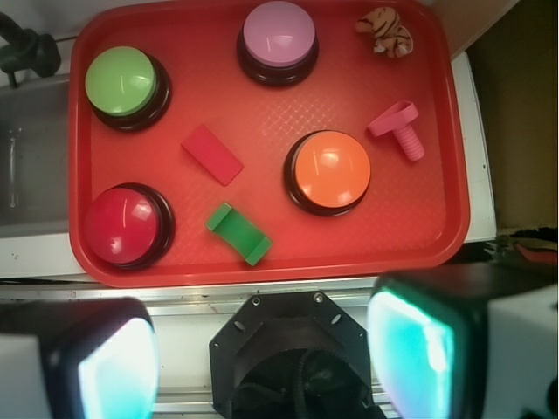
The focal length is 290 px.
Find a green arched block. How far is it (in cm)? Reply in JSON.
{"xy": [238, 232], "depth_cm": 28.9}
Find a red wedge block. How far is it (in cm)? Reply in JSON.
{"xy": [211, 154], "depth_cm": 29.7}
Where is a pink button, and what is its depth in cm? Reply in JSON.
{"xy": [278, 39], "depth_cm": 28.1}
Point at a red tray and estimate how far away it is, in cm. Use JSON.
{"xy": [419, 230], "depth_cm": 30.1}
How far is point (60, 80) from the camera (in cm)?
31.1
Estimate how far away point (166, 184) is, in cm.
29.7
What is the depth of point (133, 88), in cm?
27.5
